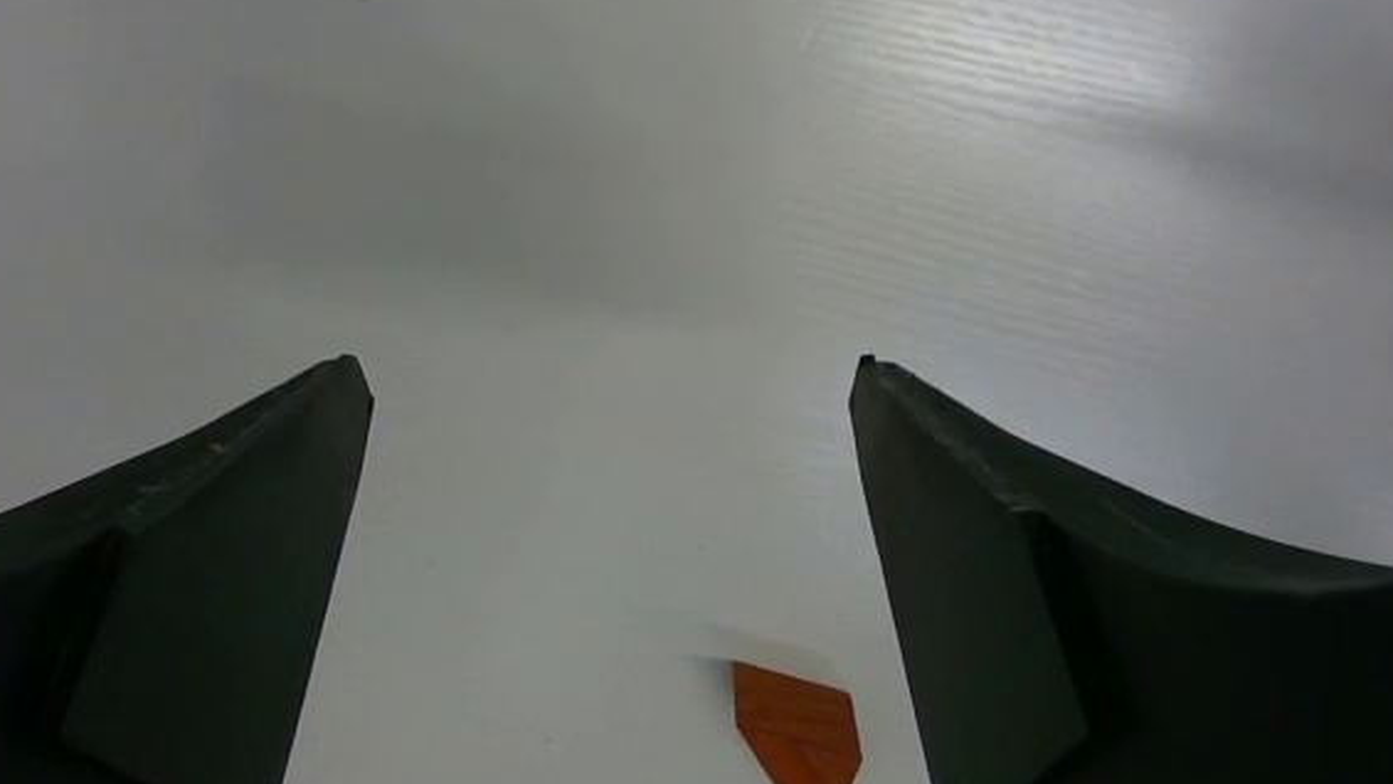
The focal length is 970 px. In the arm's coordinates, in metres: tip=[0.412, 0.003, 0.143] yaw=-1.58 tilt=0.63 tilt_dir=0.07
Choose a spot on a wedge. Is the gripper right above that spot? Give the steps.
Wedge: pixel (800, 745)
Spot straight below the gripper: (648, 213)
Offset right in the picture ≈ 0.047 m
Offset up in the picture ≈ -0.164 m
Picture right, in the arm's axes = (cos(yaw), sin(yaw)) = (cos(-1.58), sin(-1.58)) = (-0.009, -1.000)
Picture up, in the arm's axes = (-sin(yaw), cos(yaw)) = (1.000, -0.009)
Move = offset right * picture right + offset up * picture up = 0.047 * (-0.009, -1.000) + (-0.164) * (1.000, -0.009) = (-0.164, -0.046) m
Target = tip + move = (0.412, 0.003) + (-0.164, -0.046) = (0.248, -0.043) m
Length of the move = sqrt((-0.164)^2 + (-0.046)^2) = 0.170 m
Lined up (within 0.02 m)? 0.170 >= 0.02, so no
